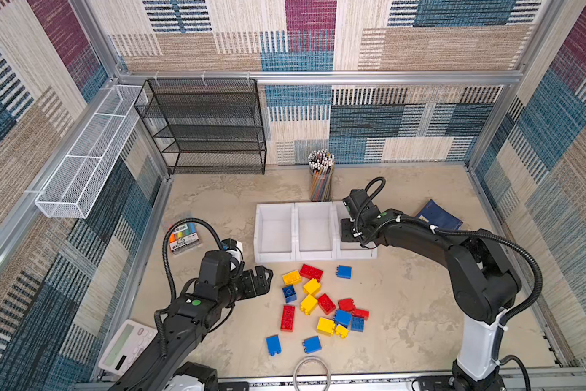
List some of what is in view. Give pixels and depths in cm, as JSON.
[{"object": "small blue brick", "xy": [342, 272], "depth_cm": 94.5}, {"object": "blue brick", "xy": [273, 344], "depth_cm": 81.8}, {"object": "small red brick", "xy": [359, 312], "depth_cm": 87.5}, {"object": "dark blue brick", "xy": [289, 292], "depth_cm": 87.5}, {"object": "red brick", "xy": [324, 302], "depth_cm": 88.4}, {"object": "yellow brick", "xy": [310, 302], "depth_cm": 87.1}]
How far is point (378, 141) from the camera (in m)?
1.19
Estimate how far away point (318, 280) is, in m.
0.92
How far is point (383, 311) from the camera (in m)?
0.88
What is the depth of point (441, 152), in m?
1.23
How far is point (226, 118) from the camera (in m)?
1.11
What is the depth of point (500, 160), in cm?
110.2
